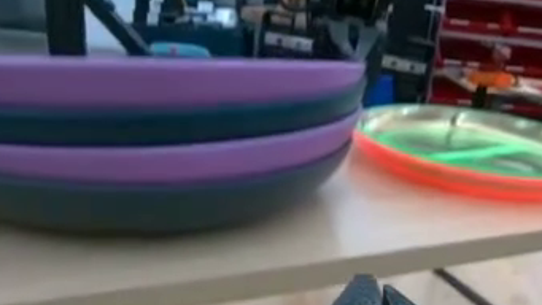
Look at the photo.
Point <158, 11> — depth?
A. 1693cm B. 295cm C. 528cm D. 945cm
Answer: B. 295cm
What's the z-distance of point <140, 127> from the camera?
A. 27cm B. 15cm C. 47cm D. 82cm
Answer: B. 15cm
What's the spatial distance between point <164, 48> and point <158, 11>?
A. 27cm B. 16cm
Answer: A. 27cm
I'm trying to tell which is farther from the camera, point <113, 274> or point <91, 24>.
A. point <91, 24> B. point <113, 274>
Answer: A. point <91, 24>
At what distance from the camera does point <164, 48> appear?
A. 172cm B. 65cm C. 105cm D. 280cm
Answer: D. 280cm
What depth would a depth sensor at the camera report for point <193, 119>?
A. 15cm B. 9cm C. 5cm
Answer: A. 15cm
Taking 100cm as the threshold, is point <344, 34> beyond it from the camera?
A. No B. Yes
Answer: A. No
